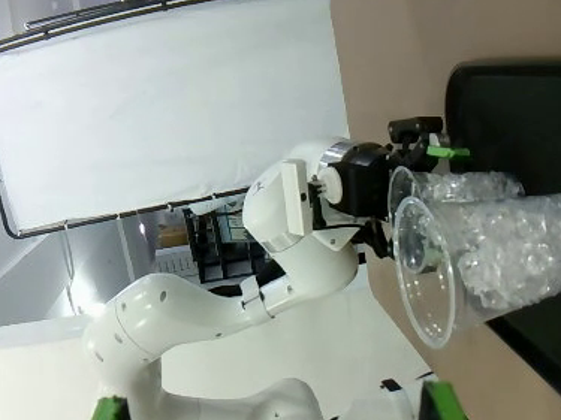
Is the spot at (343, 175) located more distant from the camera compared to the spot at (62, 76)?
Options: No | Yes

No

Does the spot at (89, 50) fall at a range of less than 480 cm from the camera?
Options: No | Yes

Yes

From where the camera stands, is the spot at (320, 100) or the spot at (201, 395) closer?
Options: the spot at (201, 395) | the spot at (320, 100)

the spot at (201, 395)

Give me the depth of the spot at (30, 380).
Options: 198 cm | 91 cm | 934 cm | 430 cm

198 cm

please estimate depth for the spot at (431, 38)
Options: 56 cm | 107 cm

56 cm

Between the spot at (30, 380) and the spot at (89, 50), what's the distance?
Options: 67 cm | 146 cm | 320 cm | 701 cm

146 cm

